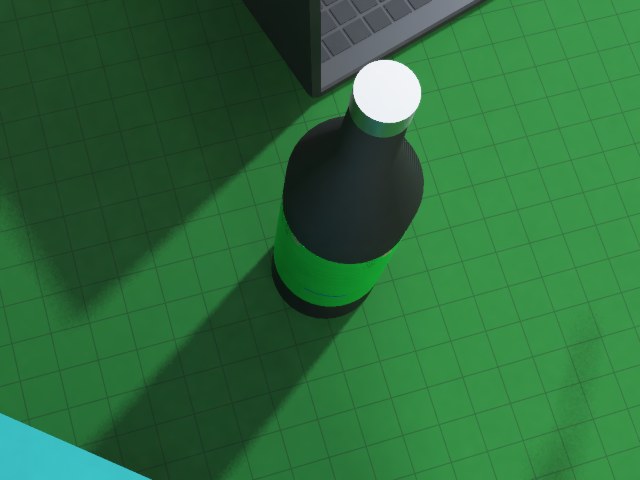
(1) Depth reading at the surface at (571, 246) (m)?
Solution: 0.755
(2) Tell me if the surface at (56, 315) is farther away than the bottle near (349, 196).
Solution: Yes.
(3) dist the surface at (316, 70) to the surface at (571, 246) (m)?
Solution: 0.230
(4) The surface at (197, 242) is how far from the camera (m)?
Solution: 0.730
